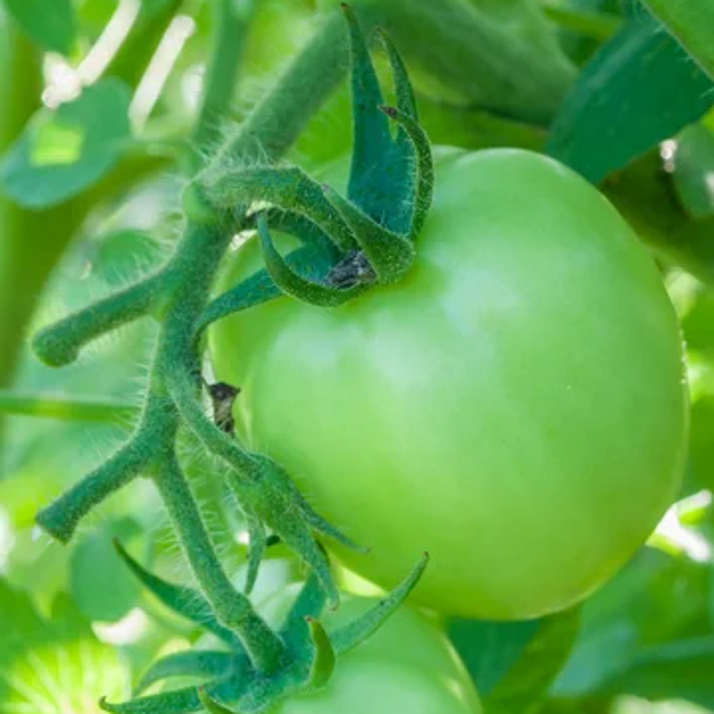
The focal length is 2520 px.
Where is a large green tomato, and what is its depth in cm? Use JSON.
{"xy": [482, 395], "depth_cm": 33.4}
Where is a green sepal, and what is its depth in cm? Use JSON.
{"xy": [369, 131], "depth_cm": 34.7}
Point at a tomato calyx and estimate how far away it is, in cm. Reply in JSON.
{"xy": [233, 661], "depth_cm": 35.8}
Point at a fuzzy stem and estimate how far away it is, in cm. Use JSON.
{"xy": [213, 570], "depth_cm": 34.2}
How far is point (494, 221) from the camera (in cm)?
34.0
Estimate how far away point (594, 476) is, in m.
0.34
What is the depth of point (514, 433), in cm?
33.6
